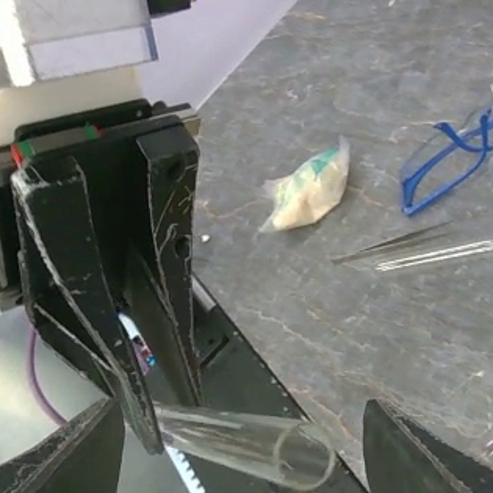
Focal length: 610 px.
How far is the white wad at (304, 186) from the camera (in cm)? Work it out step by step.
Actual span ≈ 5.3 cm
Opposite edges: (294, 170), (323, 217)
Apparent span = √((323 - 294)² + (217 - 170)²) = 55 px
Depth = focal length · actual span / apparent span = 610 · 5.3 / 55 = 58.8 cm
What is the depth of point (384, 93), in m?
0.639
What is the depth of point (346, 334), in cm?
54.3
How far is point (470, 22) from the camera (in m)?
0.611
